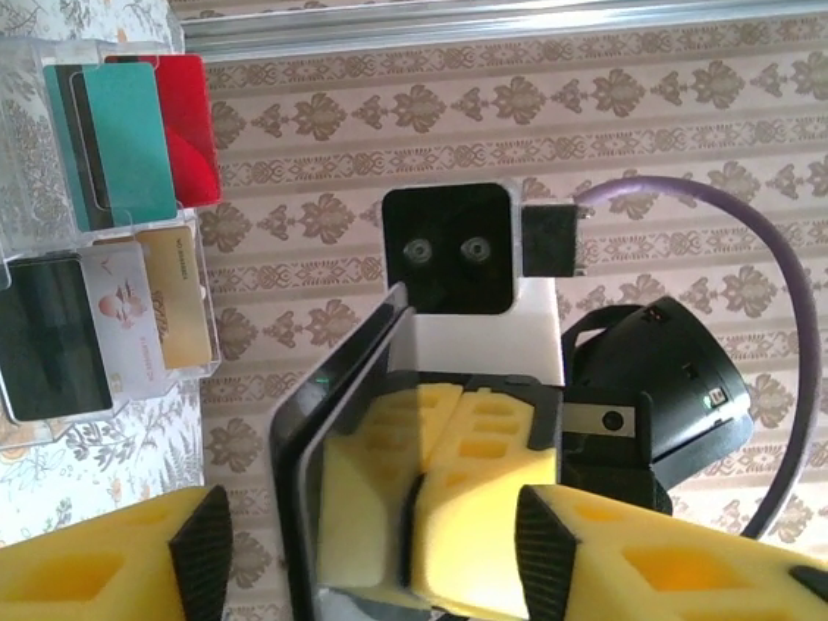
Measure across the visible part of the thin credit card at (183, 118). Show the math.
Actual span ≈ 8.4 cm
Opposite edges: (152, 56), (221, 194)
Apparent span = √((221 - 152)² + (194 - 56)²) = 154 px
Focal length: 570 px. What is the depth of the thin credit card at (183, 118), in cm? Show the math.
Distance from the camera = focal length × actual span / apparent span = 570 × 8.4 / 154 = 31.1 cm
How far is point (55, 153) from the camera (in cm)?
30.3
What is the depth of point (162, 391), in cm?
33.3
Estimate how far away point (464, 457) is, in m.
0.120
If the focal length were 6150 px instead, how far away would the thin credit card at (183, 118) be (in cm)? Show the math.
Distance from the camera = focal length × actual span / apparent span = 6150 × 8.4 / 154 = 335.5 cm
